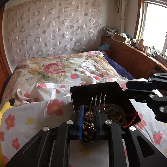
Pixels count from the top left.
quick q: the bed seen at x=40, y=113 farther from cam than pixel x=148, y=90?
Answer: Yes.
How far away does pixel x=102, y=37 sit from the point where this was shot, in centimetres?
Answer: About 178.8 cm.
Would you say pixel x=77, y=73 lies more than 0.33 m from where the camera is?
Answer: Yes.
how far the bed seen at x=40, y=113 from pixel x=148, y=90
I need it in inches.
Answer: About 10.0 in.
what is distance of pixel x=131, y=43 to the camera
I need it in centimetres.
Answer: About 133.8 cm.
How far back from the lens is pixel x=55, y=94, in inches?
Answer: About 19.5 in.
